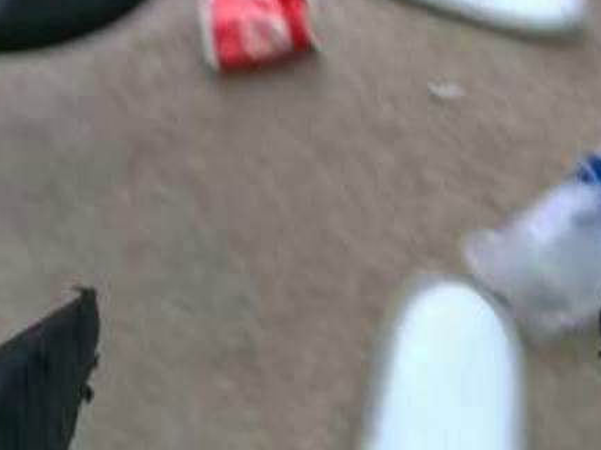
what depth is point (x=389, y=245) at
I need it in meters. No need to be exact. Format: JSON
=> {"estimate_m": 0.47}
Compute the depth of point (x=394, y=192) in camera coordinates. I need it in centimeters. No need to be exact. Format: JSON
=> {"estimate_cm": 51}
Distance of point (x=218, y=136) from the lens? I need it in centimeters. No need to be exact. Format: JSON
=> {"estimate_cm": 55}
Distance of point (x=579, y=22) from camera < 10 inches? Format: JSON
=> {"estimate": false}
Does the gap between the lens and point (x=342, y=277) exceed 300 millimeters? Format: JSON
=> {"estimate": true}
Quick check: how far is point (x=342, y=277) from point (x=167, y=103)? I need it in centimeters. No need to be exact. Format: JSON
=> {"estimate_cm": 21}
